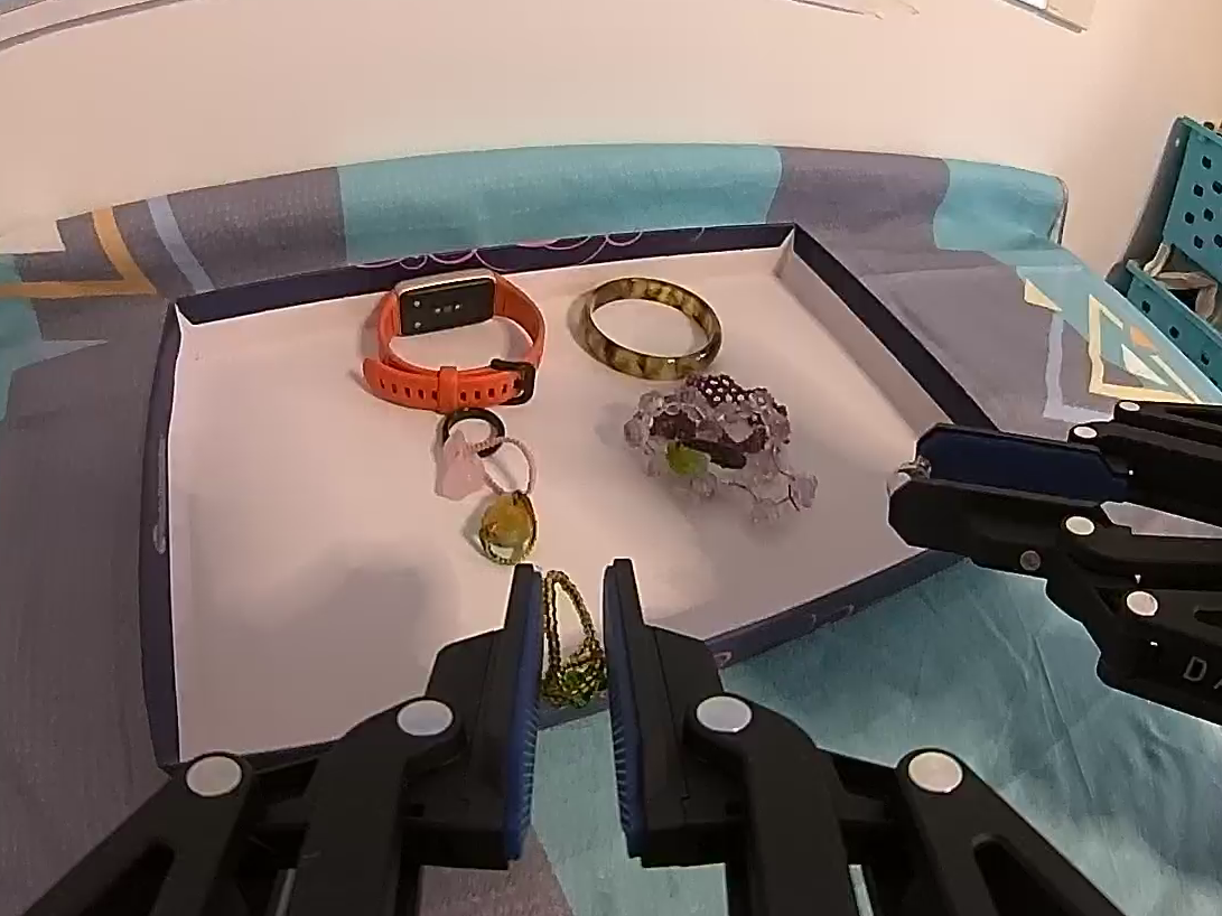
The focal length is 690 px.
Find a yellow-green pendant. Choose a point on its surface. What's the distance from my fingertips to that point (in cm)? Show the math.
Where the fingertips would meet: pixel (565, 588), depth ≈ 13.1 cm
Yellow-green pendant: pixel (507, 524), depth ≈ 20.7 cm
Forward = object depth - fingertip depth = 20.7 - 13.1 = 7.6 cm
Right of the fingertips ≈ -1.8 cm
Down from the fingertips ≈ 0.0 cm
Total distance = √(forward² + right² + down²) = √(7.6² + (-1.8)² + 0.0²) = 7.8 cm
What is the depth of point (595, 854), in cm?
14.8
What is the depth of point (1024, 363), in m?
0.324
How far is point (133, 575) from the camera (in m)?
0.185
